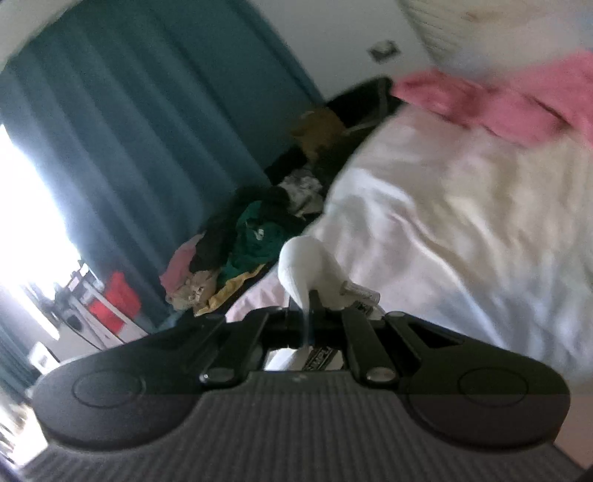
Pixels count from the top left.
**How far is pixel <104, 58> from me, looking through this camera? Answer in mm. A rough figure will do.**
The camera is 984 mm from pixel <104, 58>.

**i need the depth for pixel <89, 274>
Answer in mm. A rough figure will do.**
About 979 mm from the camera.

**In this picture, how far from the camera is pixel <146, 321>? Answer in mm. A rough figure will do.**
Close to 1168 mm.

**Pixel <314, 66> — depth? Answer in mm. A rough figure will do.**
Approximately 1373 mm.

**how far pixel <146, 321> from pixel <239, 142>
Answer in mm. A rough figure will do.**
~1026 mm

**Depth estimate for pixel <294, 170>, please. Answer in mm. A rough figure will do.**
1395 mm, roughly.

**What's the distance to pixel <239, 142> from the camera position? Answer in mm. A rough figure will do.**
Roughly 1353 mm from the viewpoint.

